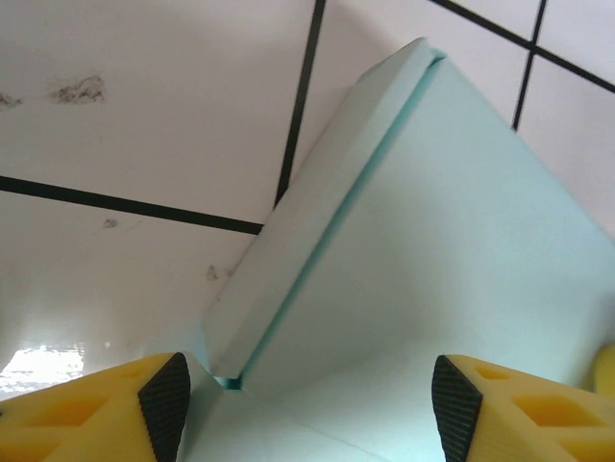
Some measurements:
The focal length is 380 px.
Q: Relative to the camera, is the spot at pixel (x=406, y=163) nearer than the spot at pixel (x=189, y=231)?
[A] No
[B] Yes
A: [B]
Q: Is the spot at pixel (x=54, y=317) nearer the camera than the spot at pixel (x=142, y=366) is?
[A] Yes
[B] No
A: [B]
Q: Estimate the distance that separates the spot at pixel (x=77, y=217) and the spot at pixel (x=142, y=366).
[A] 225 millimetres
[B] 453 millimetres
[C] 111 millimetres
[D] 55 millimetres
A: [D]
Q: How far is the spot at pixel (x=260, y=172) from me, looking through this camera?
[A] 129 millimetres
[B] 184 millimetres
[C] 64 millimetres
[D] 91 millimetres
A: [A]
Q: how far away is the spot at pixel (x=77, y=217) from the camera in this shot
[A] 24 millimetres
[B] 39 millimetres
[C] 66 millimetres
[D] 111 millimetres
A: [D]
